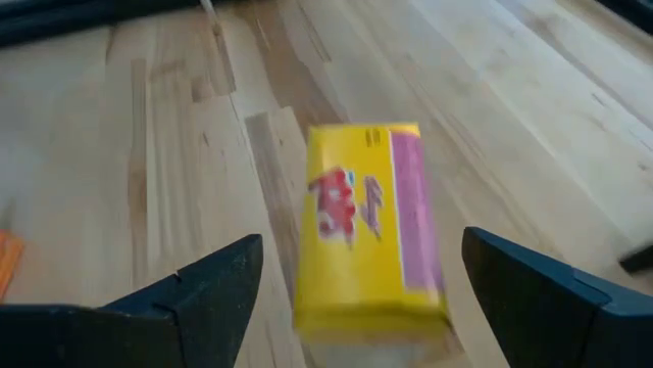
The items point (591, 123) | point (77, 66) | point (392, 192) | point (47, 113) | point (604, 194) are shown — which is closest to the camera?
point (392, 192)

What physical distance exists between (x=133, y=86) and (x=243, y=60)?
0.114 m

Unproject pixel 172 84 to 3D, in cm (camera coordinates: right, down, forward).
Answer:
(-16.2, -10.1, 33.3)

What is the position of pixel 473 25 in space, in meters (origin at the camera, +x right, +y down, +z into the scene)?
(0.153, -0.174, 0.359)

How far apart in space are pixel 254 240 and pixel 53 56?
43.4 cm

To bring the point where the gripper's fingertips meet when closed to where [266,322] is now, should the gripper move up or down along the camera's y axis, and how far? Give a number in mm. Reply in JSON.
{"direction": "down", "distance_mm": 66}

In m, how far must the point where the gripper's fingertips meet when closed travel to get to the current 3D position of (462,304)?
0.128

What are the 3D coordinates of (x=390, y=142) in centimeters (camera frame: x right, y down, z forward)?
(2.0, -1.5, 11.5)

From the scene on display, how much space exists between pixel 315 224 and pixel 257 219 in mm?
152

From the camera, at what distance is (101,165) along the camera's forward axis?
0.279 metres

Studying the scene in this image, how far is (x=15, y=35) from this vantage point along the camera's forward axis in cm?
38.3

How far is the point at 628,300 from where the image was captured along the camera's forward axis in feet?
0.201

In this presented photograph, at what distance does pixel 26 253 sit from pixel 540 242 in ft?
1.189

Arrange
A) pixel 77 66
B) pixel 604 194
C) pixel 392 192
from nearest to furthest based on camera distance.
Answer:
pixel 392 192 → pixel 604 194 → pixel 77 66

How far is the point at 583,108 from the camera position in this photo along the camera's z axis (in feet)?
0.932

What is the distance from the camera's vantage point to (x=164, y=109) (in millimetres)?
312

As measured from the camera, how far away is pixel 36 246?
24.0 centimetres

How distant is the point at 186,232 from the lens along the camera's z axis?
240mm

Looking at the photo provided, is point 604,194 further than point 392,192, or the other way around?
point 604,194

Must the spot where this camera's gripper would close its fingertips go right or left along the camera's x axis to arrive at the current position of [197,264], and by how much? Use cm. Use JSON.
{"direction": "left", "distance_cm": 4.2}

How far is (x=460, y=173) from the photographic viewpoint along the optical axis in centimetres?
25.4

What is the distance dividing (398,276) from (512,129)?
9.47 inches

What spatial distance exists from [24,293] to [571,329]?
0.302m

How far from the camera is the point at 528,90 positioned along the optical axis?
0.299m

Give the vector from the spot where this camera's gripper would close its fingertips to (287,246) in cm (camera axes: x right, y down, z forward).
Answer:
(-4.2, 2.4, 12.0)

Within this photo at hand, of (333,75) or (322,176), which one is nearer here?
(322,176)

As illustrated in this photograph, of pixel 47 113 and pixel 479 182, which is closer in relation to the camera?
pixel 479 182
